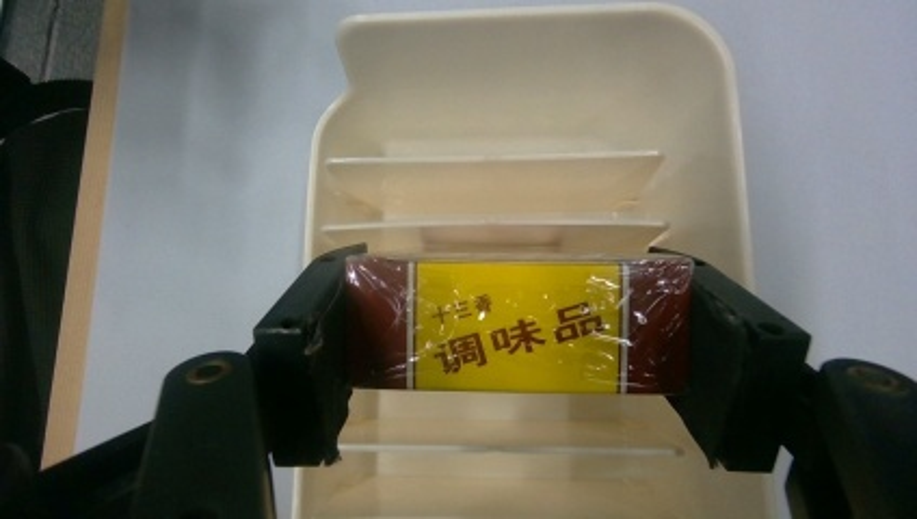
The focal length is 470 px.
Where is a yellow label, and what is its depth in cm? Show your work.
Location: (517, 321)
Opposite edges: (414, 326), (621, 328)
Size in pixels = sqrt((621 - 414)^2 + (328 - 326)^2) = 207 px
Actual size ≈ 3.6 cm
Depth = focal length * actual size / size in pixels = 470 * 3.6 / 207 = 8.2 cm
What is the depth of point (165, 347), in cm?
23.5
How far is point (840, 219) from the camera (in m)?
0.222
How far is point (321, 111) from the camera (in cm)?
24.8
